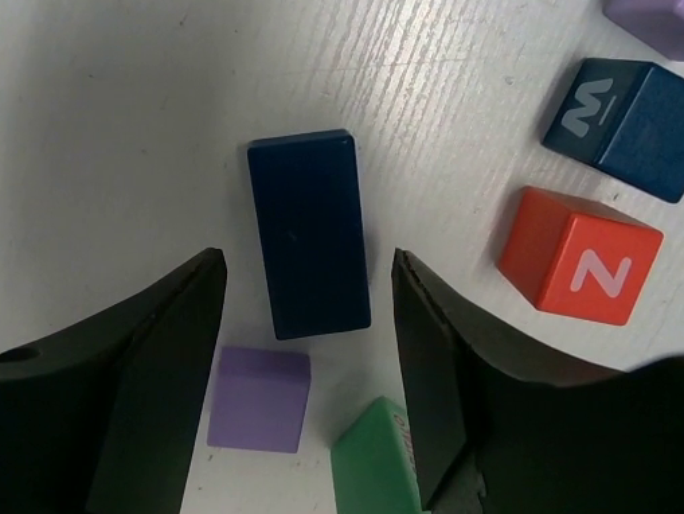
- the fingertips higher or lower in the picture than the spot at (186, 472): Higher
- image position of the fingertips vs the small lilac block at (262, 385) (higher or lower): Higher
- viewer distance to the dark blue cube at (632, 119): 0.133 m
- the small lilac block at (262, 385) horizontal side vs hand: Left
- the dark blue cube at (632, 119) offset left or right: Right by 0.083 m
